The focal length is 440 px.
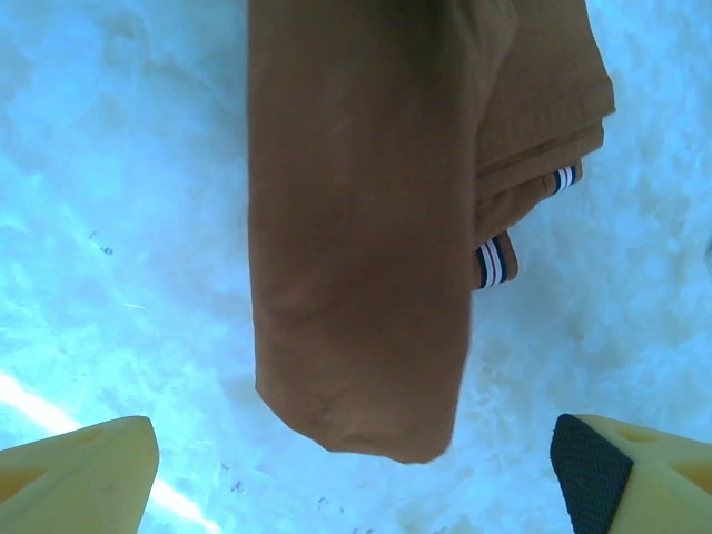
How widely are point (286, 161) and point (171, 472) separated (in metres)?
0.182

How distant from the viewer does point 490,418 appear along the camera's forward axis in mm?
324

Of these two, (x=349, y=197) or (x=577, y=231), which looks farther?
(x=577, y=231)

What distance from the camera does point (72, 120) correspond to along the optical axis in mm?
209

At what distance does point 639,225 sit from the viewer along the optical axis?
0.365 metres

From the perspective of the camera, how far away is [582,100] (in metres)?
0.271

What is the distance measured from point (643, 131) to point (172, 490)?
429 millimetres

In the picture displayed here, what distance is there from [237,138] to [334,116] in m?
0.056

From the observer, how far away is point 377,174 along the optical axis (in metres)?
0.224

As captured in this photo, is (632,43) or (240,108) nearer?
(240,108)

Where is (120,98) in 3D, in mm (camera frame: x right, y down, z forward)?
(-117, -86, 215)

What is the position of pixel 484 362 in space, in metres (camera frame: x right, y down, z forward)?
(0.093, 0.066, 0.317)

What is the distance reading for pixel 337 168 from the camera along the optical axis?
0.223m

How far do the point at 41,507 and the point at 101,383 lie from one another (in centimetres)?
18.7

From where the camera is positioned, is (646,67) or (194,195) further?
(646,67)

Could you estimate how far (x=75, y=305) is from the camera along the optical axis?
217mm

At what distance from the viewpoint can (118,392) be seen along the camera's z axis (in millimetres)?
228

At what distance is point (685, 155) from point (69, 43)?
45.9 cm

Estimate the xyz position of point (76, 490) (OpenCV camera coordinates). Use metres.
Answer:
(-0.044, 0.034, 0.067)

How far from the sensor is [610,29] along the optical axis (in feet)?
1.090

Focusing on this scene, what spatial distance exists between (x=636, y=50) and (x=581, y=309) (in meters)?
0.211
